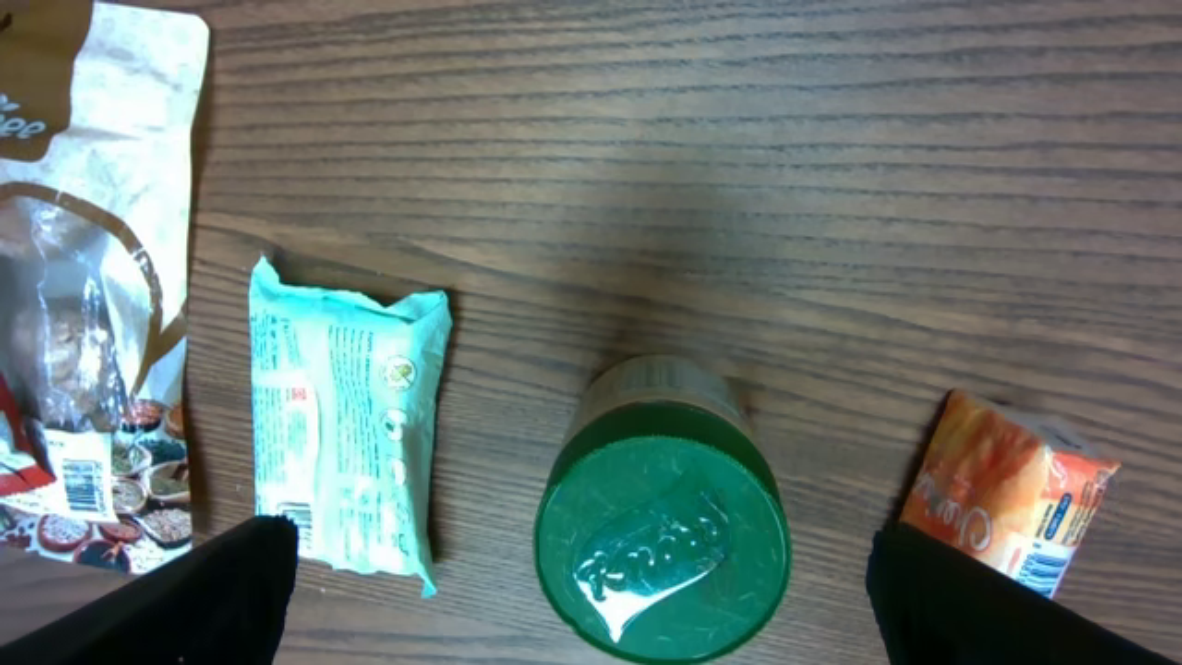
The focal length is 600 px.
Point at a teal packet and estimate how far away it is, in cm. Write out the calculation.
Location: (346, 353)
Endpoints: (253, 422), (432, 432)
Span in the image = sqrt((432 - 253)^2 + (432 - 422)^2) = 179 px
Physical span: about 6.8 cm
Depth = focal length * physical span / span in the image = 600 * 6.8 / 179 = 22.8 cm
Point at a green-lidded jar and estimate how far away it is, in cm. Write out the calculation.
Location: (662, 544)
Endpoints: (540, 509), (782, 509)
Span in the image = 782 - 540 = 242 px
Physical span: about 5.9 cm
Depth = focal length * physical span / span in the image = 600 * 5.9 / 242 = 14.6 cm
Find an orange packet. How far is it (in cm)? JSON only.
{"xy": [1011, 483], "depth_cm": 17.1}
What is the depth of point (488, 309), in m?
0.231
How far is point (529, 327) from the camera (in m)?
0.230
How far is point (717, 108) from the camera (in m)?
0.206
